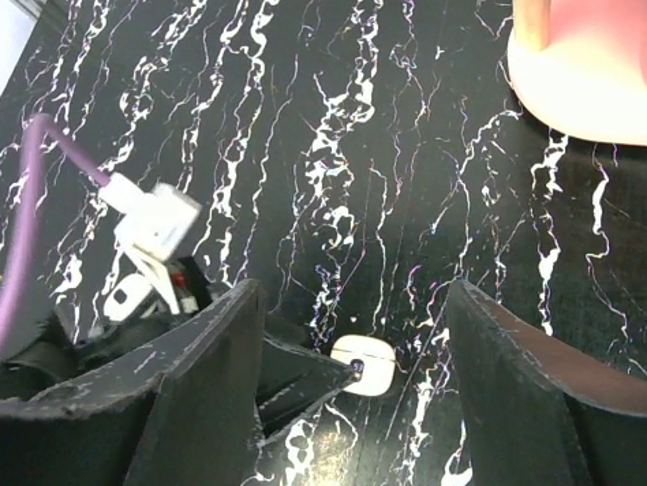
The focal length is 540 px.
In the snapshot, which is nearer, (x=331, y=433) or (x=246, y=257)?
(x=331, y=433)

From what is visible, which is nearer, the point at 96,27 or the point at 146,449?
the point at 146,449

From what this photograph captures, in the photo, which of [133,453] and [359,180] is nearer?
[133,453]

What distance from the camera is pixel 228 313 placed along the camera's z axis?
4.69 inches

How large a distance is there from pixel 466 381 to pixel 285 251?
397mm

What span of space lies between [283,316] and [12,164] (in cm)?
43.6

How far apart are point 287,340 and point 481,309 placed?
0.339m

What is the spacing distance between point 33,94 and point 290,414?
61.0 cm

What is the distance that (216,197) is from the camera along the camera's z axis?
22.22 inches

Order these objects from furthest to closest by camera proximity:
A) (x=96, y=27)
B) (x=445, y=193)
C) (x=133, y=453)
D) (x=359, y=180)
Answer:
1. (x=96, y=27)
2. (x=359, y=180)
3. (x=445, y=193)
4. (x=133, y=453)

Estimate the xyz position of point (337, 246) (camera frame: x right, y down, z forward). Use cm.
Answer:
(1.4, 0.3, 49.8)

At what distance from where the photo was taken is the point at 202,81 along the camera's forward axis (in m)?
0.628

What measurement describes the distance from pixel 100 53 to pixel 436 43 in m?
0.445

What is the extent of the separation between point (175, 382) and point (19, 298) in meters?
0.228

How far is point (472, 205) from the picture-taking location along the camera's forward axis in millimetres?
465

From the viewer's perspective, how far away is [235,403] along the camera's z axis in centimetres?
12.1

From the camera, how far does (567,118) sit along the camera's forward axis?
0.434 metres

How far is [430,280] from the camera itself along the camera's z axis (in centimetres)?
45.6

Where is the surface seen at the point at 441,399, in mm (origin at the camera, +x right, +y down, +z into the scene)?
(94, 123, 422)

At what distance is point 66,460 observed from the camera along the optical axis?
55mm

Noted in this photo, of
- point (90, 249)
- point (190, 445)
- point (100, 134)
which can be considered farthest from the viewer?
point (100, 134)

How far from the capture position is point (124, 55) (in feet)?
2.265

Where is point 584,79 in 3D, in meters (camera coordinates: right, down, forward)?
(0.224, -0.140, 0.437)
